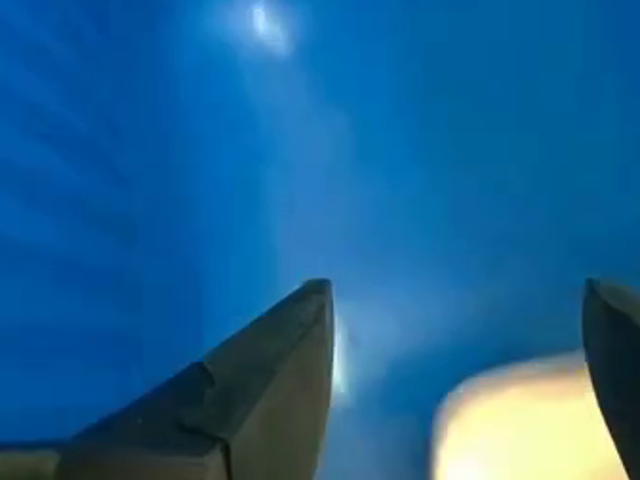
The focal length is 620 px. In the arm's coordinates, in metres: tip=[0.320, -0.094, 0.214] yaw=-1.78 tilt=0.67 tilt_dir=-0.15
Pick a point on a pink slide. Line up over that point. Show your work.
Pink slide: at (522, 429)
Spot straight below the gripper: (455, 366)
Gap right in the picture ≈ 0.024 m
Gap up in the picture ≈ -0.027 m
Picture right, in the arm's axes = (cos(yaw), sin(yaw)) = (cos(-1.78), sin(-1.78)) = (-0.208, -0.978)
Picture up, in the arm's axes = (-sin(yaw), cos(yaw)) = (0.978, -0.208)
Move = gap right × picture right + gap up × picture up = 0.024 × (-0.208, -0.978) + (-0.027) × (0.978, -0.208) = (-0.031, -0.018) m
Goal = tip + move = (0.320, -0.094) + (-0.031, -0.018) = (0.289, -0.112) m
Length of the move = √((-0.031)² + (-0.018)²) = 0.036 m
Already lined up (within 0.02 m)? 0.036 ≥ 0.02, so no
